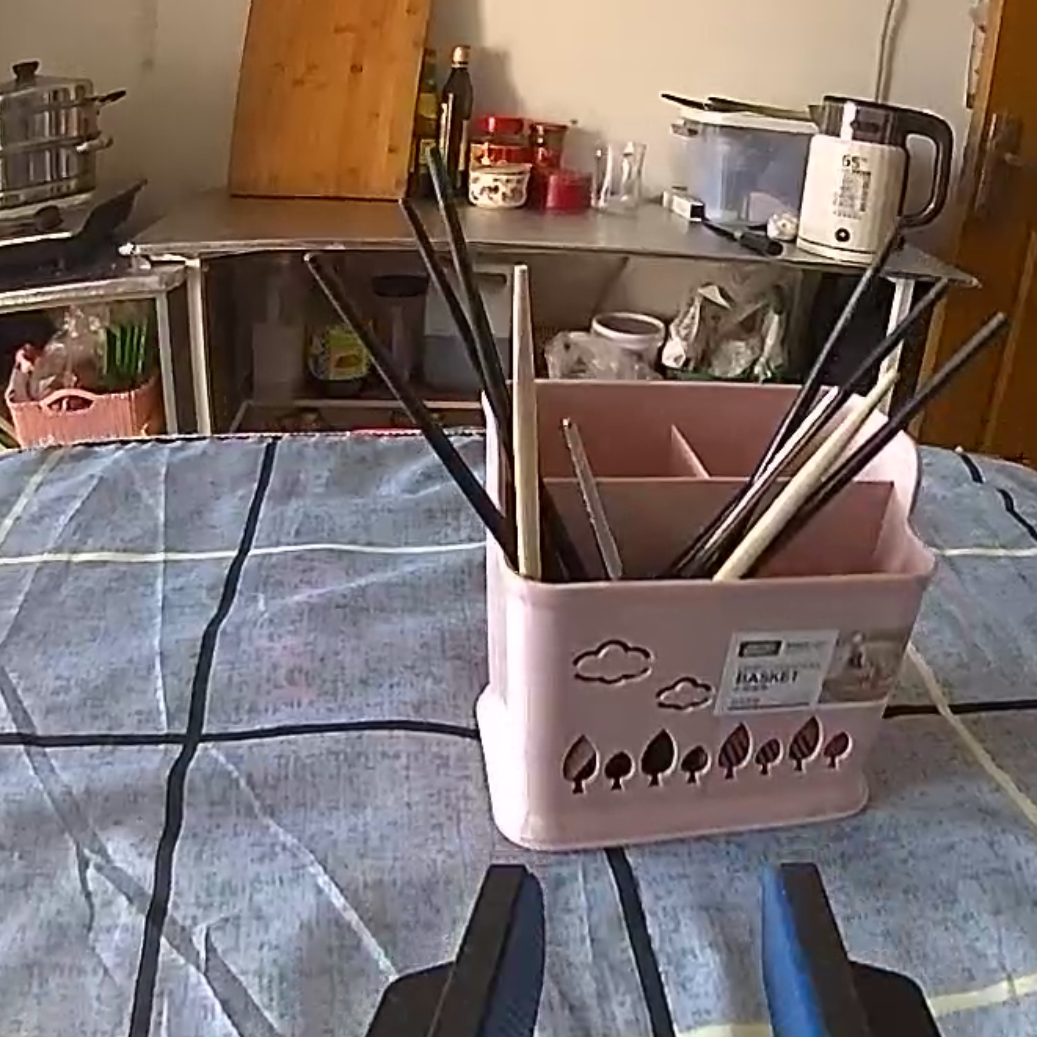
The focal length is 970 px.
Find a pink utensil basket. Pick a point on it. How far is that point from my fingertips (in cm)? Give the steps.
Where the fingertips would meet: pixel (659, 895), depth ≈ 13.1 cm
Pink utensil basket: pixel (640, 709), depth ≈ 32.4 cm
Forward = object depth - fingertip depth = 32.4 - 13.1 = 19.3 cm
Right of the fingertips ≈ -0.7 cm
Down from the fingertips ≈ -1.3 cm
Total distance = √(forward² + right² + down²) = √(19.3² + (-0.7)² + (-1.3)²) = 19.4 cm
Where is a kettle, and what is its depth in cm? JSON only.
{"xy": [858, 149], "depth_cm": 120.2}
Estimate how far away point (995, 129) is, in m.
1.30
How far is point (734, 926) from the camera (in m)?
0.32
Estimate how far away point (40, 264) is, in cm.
103.8
